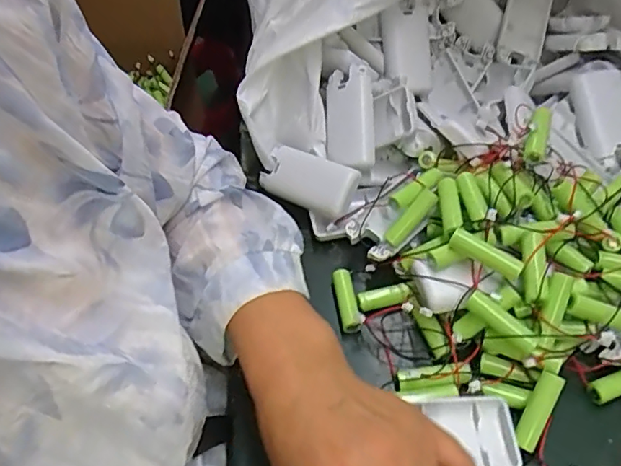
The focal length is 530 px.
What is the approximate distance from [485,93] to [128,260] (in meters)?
0.41

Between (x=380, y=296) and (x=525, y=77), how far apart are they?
0.27m

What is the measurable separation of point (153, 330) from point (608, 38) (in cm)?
46.3

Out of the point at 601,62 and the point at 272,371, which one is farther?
the point at 601,62

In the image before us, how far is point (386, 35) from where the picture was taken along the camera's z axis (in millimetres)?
504

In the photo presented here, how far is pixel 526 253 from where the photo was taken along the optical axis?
0.35 m

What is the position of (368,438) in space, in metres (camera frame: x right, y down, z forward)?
(0.028, 0.101, 0.264)

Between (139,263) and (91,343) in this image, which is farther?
(139,263)

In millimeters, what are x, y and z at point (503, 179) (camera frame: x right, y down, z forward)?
(145, -40, 400)

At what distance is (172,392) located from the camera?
0.24 metres

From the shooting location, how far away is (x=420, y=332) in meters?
0.38

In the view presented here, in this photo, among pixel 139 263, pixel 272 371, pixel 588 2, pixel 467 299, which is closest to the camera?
pixel 139 263

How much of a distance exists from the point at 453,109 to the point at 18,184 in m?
0.41

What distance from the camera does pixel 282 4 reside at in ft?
1.44

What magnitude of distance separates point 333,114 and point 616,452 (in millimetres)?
321

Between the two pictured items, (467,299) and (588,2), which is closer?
(467,299)

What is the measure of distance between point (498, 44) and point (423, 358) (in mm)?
321

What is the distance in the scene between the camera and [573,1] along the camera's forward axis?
0.57 meters

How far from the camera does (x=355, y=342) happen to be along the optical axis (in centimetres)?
39.6

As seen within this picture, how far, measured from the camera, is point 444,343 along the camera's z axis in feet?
1.20

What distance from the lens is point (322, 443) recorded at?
26.1 centimetres

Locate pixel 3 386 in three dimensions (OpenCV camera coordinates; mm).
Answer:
(-113, 57, 198)

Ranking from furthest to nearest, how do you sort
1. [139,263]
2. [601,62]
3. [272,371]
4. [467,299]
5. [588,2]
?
[588,2]
[601,62]
[467,299]
[272,371]
[139,263]
